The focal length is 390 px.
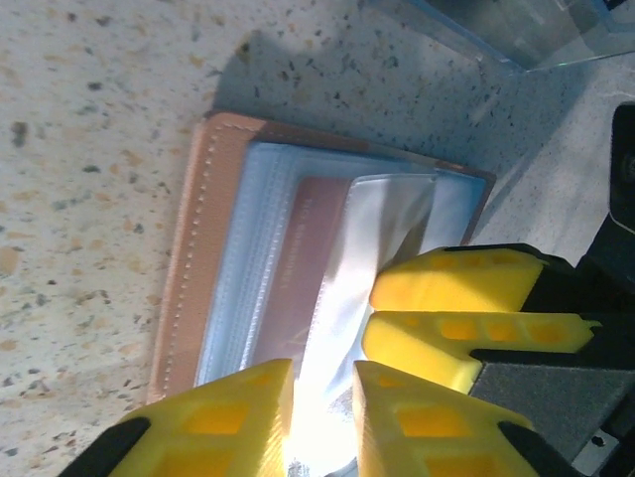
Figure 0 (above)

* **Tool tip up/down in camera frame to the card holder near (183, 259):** Up.
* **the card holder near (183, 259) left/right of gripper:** Left.
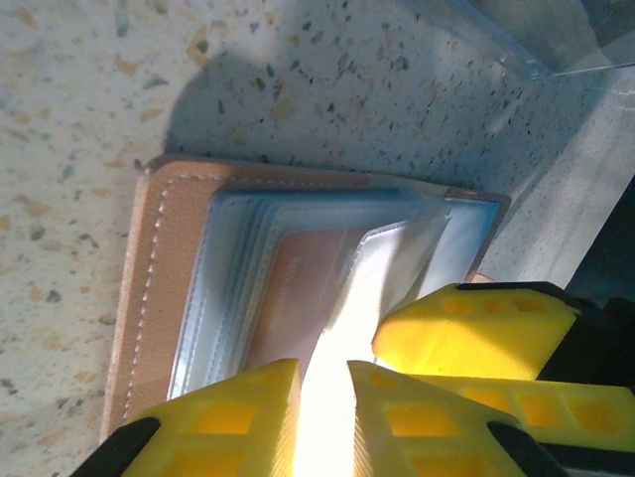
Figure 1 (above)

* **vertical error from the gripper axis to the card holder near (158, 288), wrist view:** 0.032 m up.
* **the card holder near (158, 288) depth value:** 0.071 m.
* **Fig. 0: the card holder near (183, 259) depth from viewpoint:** 0.097 m.
